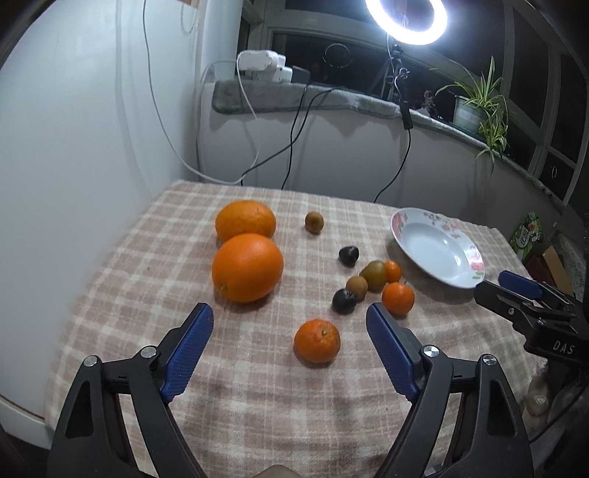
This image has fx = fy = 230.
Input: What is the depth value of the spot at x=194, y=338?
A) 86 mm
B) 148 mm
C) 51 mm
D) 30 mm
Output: A)
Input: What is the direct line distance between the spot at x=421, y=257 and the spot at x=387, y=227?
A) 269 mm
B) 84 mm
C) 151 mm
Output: B)
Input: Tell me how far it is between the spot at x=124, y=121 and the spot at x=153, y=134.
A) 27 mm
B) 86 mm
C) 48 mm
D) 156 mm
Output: B)
